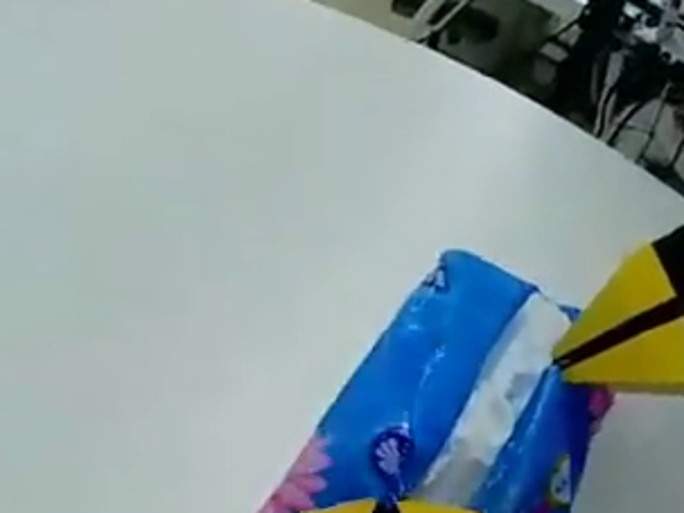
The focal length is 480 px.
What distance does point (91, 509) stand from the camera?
130 mm

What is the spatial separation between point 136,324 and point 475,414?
0.453 ft

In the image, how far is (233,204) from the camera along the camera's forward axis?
0.245m

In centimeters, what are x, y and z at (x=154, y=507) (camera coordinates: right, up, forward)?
(-6.6, -8.3, 13.7)

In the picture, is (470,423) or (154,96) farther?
(154,96)

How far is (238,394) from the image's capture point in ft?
0.568

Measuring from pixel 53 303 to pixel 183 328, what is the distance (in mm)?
63

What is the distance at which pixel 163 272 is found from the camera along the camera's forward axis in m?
0.206

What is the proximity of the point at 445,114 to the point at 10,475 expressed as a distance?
0.371m

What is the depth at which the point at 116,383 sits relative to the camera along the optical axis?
0.165 m

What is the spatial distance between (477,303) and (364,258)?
0.090 m

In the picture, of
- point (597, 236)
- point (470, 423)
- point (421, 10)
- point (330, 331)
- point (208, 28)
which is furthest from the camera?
point (421, 10)

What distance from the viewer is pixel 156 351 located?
178mm

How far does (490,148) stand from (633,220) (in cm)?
13.1

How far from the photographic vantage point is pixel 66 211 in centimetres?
21.8

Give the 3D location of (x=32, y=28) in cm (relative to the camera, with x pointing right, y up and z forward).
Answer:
(-31.9, 23.4, 36.9)

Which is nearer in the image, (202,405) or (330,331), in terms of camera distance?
(202,405)

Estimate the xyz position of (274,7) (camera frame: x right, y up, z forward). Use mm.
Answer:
(-80, 276, 477)

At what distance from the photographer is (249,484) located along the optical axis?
0.150 m

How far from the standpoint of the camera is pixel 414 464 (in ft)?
0.379

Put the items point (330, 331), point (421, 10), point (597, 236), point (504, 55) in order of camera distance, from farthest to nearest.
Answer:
point (504, 55) > point (421, 10) > point (597, 236) > point (330, 331)

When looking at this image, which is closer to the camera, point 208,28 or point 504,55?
point 208,28

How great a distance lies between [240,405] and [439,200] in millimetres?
175
